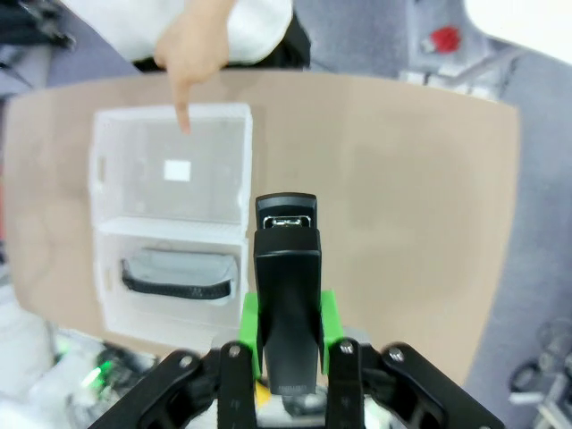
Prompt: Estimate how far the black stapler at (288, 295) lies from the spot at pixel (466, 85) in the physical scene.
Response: roughly 154.7 centimetres

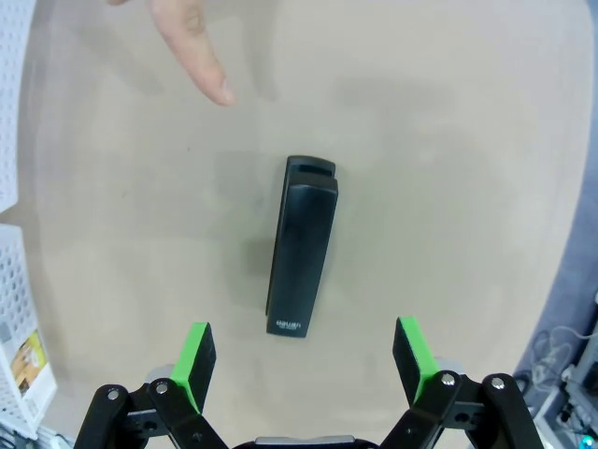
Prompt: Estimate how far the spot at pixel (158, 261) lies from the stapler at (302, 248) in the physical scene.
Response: roughly 12.2 centimetres

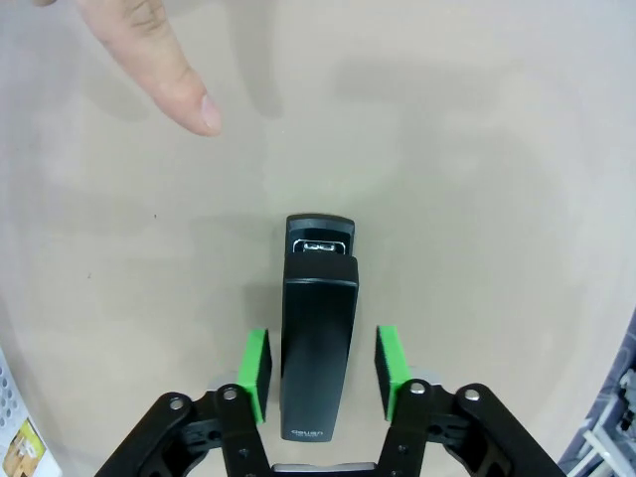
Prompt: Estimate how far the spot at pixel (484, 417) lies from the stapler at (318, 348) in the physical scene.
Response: roughly 7.0 centimetres

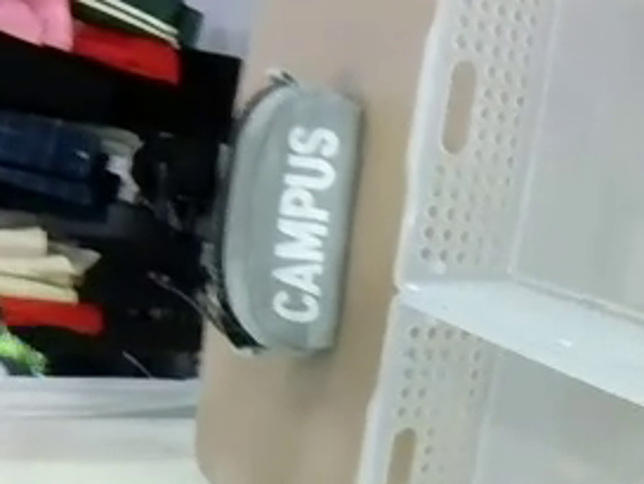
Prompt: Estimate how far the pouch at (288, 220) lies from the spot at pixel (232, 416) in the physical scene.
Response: roughly 26.0 centimetres

